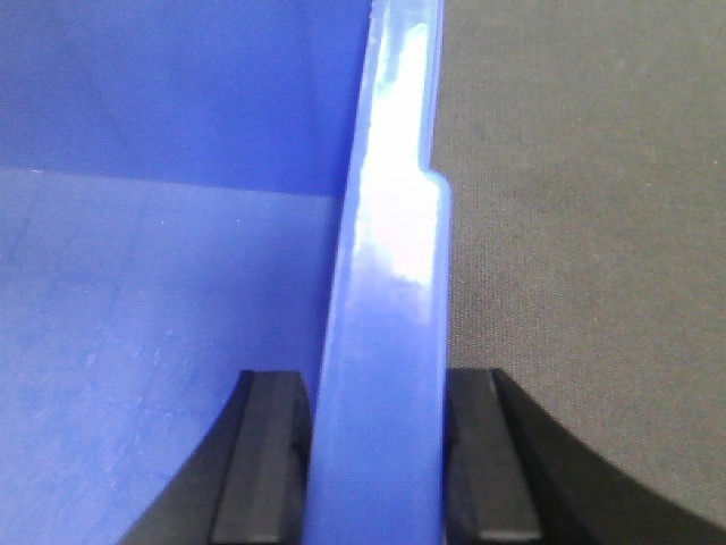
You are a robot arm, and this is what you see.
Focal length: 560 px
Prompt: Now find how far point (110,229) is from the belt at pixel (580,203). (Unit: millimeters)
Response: About 293 mm apart.

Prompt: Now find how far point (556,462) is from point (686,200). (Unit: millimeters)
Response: About 361 mm apart.

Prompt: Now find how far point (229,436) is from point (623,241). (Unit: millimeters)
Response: About 334 mm apart.

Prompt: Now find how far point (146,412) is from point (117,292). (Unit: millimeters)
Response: About 68 mm apart.

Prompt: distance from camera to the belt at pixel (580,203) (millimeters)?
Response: 377 mm.

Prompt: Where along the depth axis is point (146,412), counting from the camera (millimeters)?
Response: 268 mm from the camera.

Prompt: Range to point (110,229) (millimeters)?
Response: Close to 313 mm.

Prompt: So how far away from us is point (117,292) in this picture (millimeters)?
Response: The depth is 298 mm.

